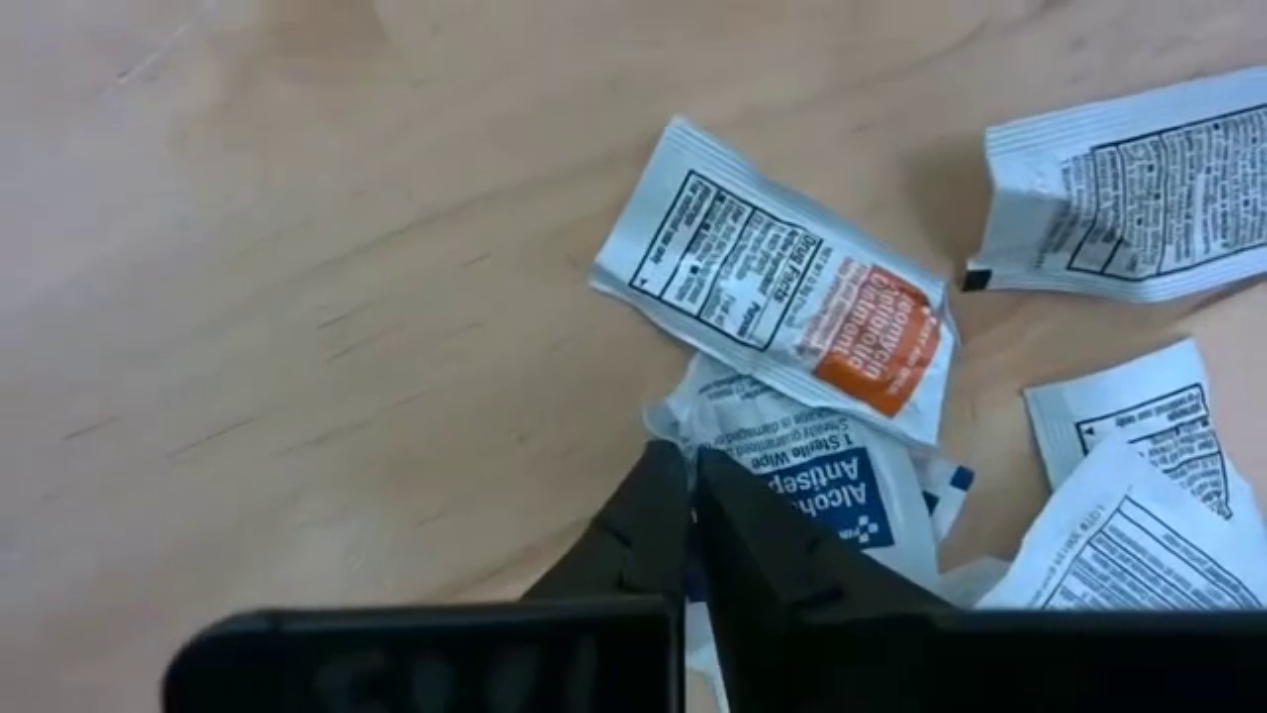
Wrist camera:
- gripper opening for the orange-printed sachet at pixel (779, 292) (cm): 2.8
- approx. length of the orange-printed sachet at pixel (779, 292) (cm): 5.9
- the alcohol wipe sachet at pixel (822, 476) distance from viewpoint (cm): 10.5
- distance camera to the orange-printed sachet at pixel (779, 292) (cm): 10.2
